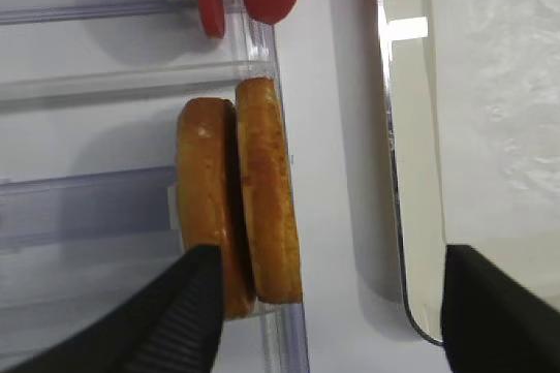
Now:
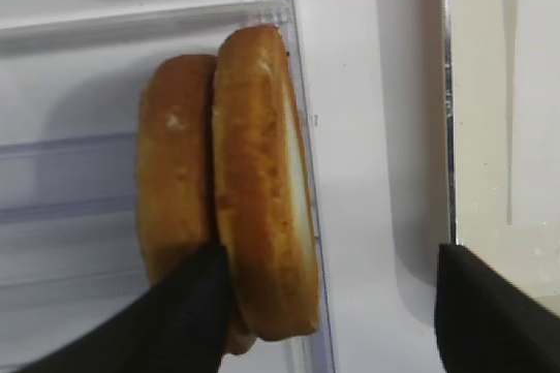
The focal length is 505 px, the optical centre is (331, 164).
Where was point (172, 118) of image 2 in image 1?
[201, 130]
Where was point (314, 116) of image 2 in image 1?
[291, 155]
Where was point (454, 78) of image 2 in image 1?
[393, 121]
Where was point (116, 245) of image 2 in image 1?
[123, 265]
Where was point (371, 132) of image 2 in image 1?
[334, 168]
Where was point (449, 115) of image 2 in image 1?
[392, 149]
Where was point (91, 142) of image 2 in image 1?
[111, 176]
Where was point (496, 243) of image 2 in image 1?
[435, 258]
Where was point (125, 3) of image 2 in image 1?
[148, 70]
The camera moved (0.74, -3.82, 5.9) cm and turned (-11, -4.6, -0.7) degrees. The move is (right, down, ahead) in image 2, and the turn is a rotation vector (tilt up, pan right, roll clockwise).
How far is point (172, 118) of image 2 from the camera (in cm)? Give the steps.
In image 1: (201, 130)
Lens distortion: small
Corrected for the turn = (201, 130) rotated by (11, 4.6, 0.7) degrees = (241, 30)
Shift in y = 30 - 118 = -88 px
Pixels from centre = 30 - 164 = -134 px
Depth = (focal length * move down - pixels from centre * move ahead) / shift = (505 * (-3.82) - (-134) * 5.9) / (-88) = (-1929.1 - (-790.6)) / (-88) = -1138.5 / (-88) = 12.9 cm
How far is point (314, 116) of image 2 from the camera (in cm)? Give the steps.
In image 1: (291, 155)
Lens distortion: small
Corrected for the turn = (291, 155) rotated by (11, 4.6, 0.7) degrees = (332, 56)
Shift in y = 56 - 116 = -60 px
Pixels from centre = 56 - 164 = -108 px
Depth = (focal length * move down - pixels from centre * move ahead) / shift = (505 * (-3.82) - (-108) * 5.9) / (-60) = (-1929.1 - (-637.2)) / (-60) = -1291.9 / (-60) = 21.5 cm
